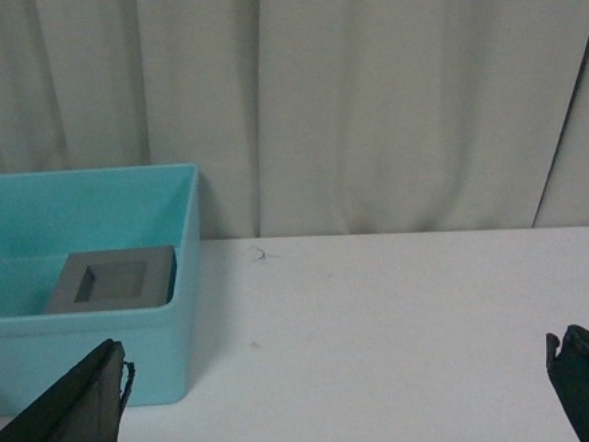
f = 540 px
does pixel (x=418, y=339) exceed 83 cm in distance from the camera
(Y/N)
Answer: N
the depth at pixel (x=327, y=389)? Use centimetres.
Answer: Maybe 42.6 cm.
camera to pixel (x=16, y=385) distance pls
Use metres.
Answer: It's 0.378 m away.
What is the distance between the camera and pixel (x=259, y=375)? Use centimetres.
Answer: 43.8 cm from the camera.
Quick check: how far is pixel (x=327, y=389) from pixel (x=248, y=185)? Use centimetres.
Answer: ~24.5 cm
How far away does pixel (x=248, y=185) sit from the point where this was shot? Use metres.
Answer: About 0.582 m.
